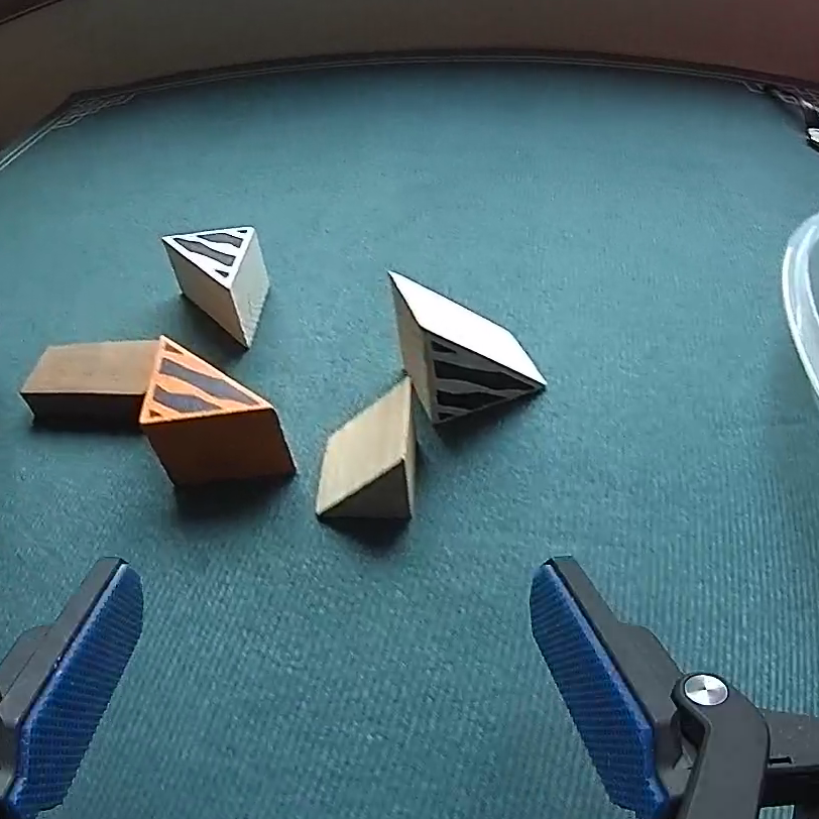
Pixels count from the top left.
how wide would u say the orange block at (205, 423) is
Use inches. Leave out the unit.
1.8
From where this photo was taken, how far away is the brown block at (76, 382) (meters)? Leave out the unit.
0.220
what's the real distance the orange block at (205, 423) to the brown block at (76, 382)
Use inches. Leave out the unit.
3.0
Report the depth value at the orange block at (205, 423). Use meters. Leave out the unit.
0.176
